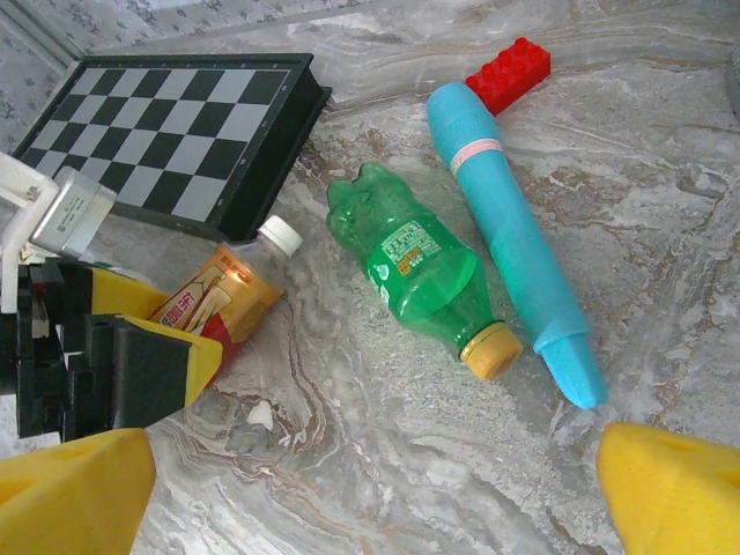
Okay, so there's the red toy brick at 509,72. Is the yellow cap at 491,352 farther from the camera than that, or closer?
a. closer b. farther
=> a
Does shifting the gripper rightward move it toward the red toy brick at 509,72?
a. No b. Yes
=> b
With the teal pen-like tube as the fixed target, is the yellow cap at 491,352 moved down or up in the image?
a. down b. up
=> b
